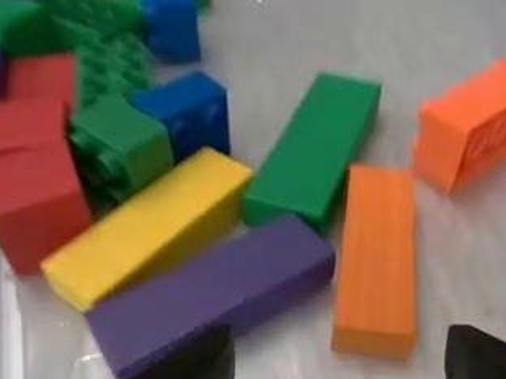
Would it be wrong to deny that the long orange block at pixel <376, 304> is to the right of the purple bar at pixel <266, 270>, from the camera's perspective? Yes.
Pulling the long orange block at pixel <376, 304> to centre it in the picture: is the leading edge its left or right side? Left.
